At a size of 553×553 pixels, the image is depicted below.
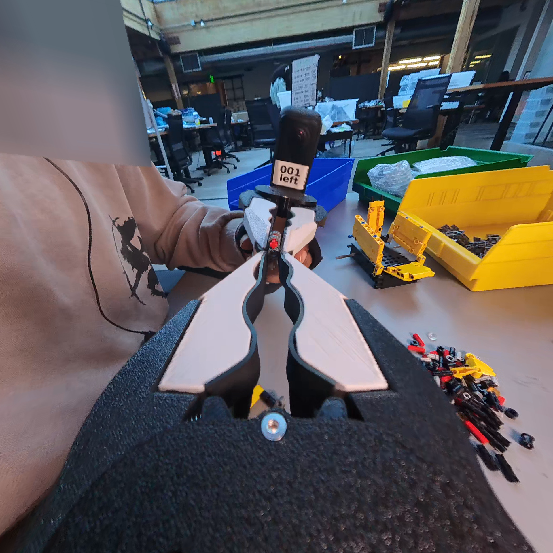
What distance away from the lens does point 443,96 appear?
2.787 metres

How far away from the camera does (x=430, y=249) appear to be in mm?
360

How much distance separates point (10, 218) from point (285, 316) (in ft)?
0.878

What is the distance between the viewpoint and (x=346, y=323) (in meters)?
0.084

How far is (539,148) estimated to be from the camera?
3934mm

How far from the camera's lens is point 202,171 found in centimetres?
453.0

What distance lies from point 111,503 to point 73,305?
22.3 cm

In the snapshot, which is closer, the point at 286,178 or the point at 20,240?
the point at 20,240

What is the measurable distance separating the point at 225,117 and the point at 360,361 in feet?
17.258

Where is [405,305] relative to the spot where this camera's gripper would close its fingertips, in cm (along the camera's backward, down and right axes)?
(-15.4, 5.2, 17.0)

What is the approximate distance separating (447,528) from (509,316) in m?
0.345

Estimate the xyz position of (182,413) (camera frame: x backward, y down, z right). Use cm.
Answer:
(-5.8, 3.4, -2.3)

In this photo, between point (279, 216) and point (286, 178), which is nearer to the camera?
point (279, 216)

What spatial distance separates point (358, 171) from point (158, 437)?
69.0 centimetres

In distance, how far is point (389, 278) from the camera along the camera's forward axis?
1.075 ft

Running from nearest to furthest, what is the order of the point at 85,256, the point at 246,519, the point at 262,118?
the point at 246,519 → the point at 85,256 → the point at 262,118

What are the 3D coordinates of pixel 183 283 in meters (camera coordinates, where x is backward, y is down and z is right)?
(-0.397, 0.012, -0.159)

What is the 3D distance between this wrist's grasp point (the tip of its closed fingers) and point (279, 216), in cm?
11.5

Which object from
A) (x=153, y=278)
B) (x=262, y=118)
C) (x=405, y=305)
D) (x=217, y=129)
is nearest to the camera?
(x=405, y=305)

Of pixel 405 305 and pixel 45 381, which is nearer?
pixel 45 381

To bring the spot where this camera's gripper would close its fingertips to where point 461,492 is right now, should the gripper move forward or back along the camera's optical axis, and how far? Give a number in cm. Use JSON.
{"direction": "back", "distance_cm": 10.8}

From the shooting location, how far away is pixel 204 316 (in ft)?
0.284

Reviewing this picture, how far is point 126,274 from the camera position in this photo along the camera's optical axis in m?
0.276

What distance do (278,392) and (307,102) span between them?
7.811 feet

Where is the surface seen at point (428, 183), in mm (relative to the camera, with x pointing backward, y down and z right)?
(-417, -167, 273)

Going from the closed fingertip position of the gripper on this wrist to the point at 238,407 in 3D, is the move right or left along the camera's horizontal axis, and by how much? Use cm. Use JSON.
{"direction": "left", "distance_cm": 3.5}

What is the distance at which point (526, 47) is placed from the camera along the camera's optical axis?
13.871 ft
